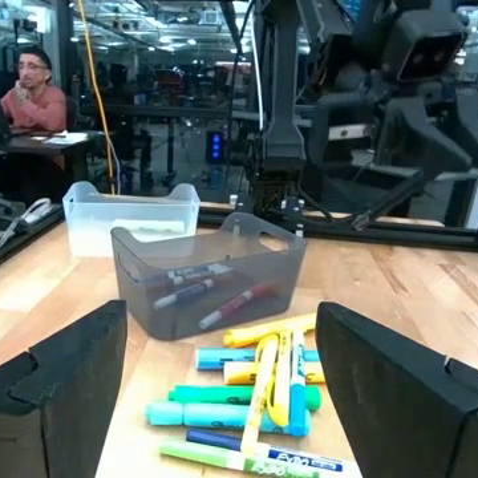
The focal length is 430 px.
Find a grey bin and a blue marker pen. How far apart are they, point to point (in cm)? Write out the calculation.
Grey bin: at (237, 263), depth: about 42.6 cm
Blue marker pen: at (210, 416), depth: about 31.4 cm
Offset across the image: about 11.2 cm
Depth offset = 42.6 - 31.4 = 11.2 cm
Total distance = sqrt(offset across the image^2 + depth offset^2) = sqrt(11.2^2 + 11.2^2) = 15.8 cm
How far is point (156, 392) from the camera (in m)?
0.356
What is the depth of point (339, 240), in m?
0.743
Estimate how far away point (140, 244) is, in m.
0.515
